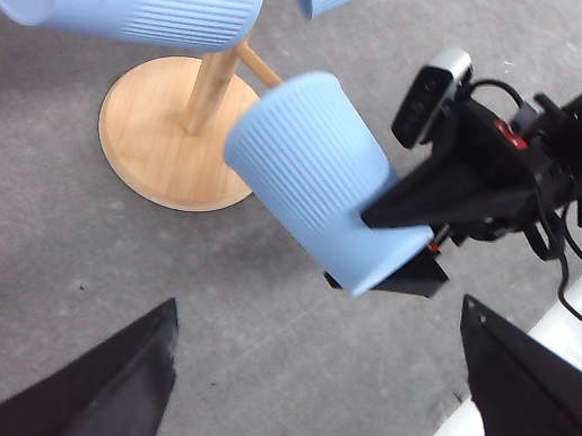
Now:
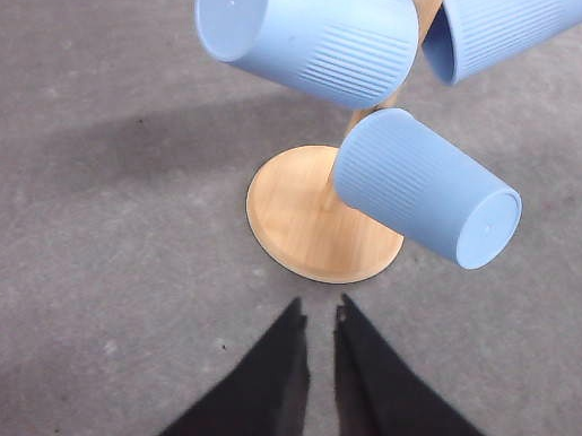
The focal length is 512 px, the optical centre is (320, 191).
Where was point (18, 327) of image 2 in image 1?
out of view
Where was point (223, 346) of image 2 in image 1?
[80, 286]
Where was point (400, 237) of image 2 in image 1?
hidden
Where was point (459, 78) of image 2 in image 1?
[316, 14]
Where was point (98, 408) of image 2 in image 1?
out of view
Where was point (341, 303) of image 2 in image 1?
[207, 231]
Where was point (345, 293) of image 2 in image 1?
[211, 220]
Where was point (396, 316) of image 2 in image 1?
[262, 240]
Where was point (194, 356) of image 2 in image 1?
[50, 300]
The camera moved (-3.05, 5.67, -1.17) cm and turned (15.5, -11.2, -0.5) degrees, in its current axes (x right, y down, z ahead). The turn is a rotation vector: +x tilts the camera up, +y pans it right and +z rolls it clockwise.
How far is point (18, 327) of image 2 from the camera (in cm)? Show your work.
In image 1: out of view, so can't triangulate
Depth ≈ 36.7 cm
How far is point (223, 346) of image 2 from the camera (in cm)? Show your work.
In image 1: (80, 286)
Lens distortion: small
Corrected for the turn = (80, 286) rotated by (-15.5, 11.2, 0.5) degrees = (177, 426)
Shift in y = 426 - 346 = 80 px
Pixels from centre = 426 - 191 = 235 px
Depth = (focal length · move down - pixels from centre · move ahead) / shift = (512 · 5.67 - 235 · (-1.17)) / 80 = (2903.04 - (-274.95)) / 80 = 3177.99 / 80 = 39.7 cm
